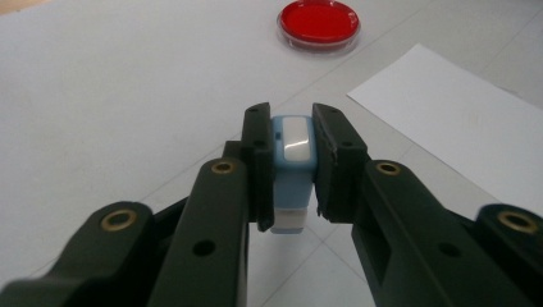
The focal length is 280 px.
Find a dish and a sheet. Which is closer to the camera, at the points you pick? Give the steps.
Dish: pixel (318, 23), depth ≈ 26.3 cm
Sheet: pixel (461, 128), depth ≈ 20.4 cm
Comparison: 20.4 < 26.3
Closer to the camera: sheet
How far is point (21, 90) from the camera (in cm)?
22.1
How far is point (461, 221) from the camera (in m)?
0.071
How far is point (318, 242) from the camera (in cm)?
15.3
